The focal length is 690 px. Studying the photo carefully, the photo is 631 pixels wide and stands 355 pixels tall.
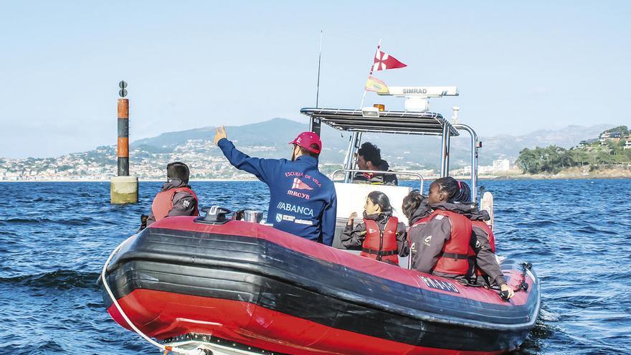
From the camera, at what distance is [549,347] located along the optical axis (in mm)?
7531

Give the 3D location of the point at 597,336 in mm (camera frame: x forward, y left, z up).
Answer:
(7797, -3170, -1788)

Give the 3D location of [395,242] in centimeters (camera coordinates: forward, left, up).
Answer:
(659, -76, -62)

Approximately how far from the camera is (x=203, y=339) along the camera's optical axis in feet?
15.7

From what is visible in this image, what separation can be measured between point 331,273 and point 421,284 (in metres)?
0.88

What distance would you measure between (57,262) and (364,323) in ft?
27.9

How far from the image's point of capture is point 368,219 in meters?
6.64

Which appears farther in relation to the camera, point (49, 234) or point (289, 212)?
point (49, 234)

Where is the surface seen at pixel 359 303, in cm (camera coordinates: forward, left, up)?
(467, -30, -84)

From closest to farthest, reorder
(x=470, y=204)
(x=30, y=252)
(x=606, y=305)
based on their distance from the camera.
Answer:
(x=470, y=204) → (x=606, y=305) → (x=30, y=252)

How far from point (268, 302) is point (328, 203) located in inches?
42.1

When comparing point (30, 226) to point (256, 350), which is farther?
point (30, 226)

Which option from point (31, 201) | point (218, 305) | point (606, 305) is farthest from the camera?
point (31, 201)

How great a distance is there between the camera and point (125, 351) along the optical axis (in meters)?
7.07

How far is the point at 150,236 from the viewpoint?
4.48 metres

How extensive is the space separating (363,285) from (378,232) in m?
1.85

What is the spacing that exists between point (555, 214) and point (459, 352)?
22100mm

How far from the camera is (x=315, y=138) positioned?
530cm

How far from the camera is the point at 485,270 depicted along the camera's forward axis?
6125 mm

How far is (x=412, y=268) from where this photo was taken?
585 centimetres

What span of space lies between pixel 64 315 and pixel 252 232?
16.0 ft

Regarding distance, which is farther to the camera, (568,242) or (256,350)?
(568,242)

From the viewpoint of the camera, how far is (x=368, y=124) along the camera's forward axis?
9180 millimetres
